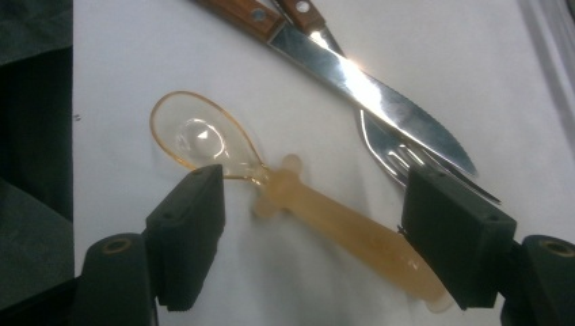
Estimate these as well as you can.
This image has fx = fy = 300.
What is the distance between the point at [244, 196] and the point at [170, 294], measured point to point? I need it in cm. 5.8
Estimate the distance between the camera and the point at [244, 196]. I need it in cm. 12.4
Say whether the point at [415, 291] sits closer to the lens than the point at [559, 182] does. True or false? True
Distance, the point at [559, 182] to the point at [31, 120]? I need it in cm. 29.2
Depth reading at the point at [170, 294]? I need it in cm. 6.9
